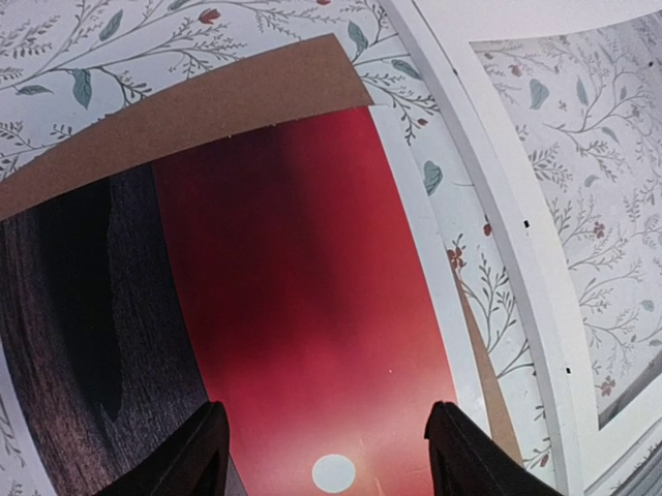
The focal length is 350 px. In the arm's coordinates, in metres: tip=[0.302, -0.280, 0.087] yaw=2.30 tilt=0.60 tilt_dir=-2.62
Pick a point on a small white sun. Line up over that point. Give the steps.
Small white sun: pixel (334, 470)
Going straight down, the gripper lands at: (307, 366)
Offset right in the image ≈ 0.015 m
Offset up in the image ≈ -0.063 m
Image right, in the arm's axes = (cos(yaw), sin(yaw)) = (cos(2.30), sin(2.30)) = (-0.666, 0.746)
Image up, in the arm's axes = (-sin(yaw), cos(yaw)) = (-0.746, -0.666)
Move = offset right · image right + offset up · image up = 0.015 · (-0.666, 0.746) + (-0.063) · (-0.746, -0.666) = (0.037, 0.053) m
Target = tip + move = (0.302, -0.280) + (0.037, 0.053) = (0.339, -0.227) m
Length of the move = √(0.037² + 0.053²) = 0.065 m
Lined up before the move (within 0.02 m)? 0.065 ≥ 0.02, so no
